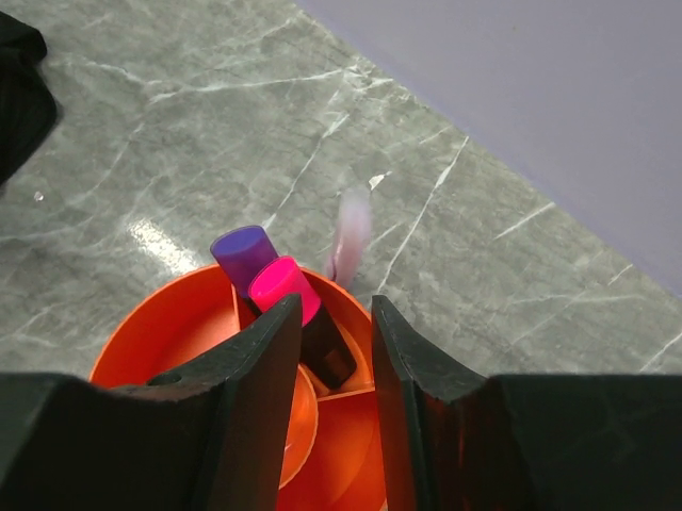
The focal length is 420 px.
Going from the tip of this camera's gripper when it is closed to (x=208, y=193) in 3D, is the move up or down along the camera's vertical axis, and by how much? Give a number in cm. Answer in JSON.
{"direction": "up", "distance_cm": 6.5}

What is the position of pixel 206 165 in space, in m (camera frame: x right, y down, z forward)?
(-0.112, -0.069, 0.329)

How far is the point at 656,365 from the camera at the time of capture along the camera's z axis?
1.058ft

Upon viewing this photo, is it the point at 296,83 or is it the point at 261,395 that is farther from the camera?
the point at 296,83

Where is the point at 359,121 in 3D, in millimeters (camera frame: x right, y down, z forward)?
(9, -112, 357)

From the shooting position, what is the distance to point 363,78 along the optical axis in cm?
37.0

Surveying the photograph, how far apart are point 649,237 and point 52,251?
446 millimetres

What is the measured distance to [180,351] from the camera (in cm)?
24.0

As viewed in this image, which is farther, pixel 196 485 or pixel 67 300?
pixel 67 300

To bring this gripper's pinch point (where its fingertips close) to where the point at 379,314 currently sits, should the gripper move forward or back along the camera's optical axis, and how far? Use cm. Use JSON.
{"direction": "back", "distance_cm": 2.7}

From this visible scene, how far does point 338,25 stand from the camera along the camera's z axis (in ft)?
1.25

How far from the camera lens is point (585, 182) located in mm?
327

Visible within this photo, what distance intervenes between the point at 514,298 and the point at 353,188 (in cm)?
15.3

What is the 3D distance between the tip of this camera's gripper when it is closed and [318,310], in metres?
0.06

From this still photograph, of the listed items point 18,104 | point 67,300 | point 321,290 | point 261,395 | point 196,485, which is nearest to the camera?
point 196,485

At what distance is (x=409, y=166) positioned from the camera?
0.35 metres

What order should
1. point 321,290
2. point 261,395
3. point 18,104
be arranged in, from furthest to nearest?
1. point 18,104
2. point 321,290
3. point 261,395

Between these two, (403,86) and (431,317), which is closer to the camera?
(431,317)

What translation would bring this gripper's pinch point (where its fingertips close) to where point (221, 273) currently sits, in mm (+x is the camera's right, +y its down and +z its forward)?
(-60, -8, 64)

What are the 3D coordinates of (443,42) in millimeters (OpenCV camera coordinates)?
(73, -163, 321)

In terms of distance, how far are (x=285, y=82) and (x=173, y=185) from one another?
0.13 metres

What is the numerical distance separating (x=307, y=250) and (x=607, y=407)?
290 mm

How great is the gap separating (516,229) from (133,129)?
31.9cm

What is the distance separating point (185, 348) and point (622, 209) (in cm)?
32.8

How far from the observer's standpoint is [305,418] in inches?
6.96

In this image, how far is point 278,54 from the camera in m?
0.37

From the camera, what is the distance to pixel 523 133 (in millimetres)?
332
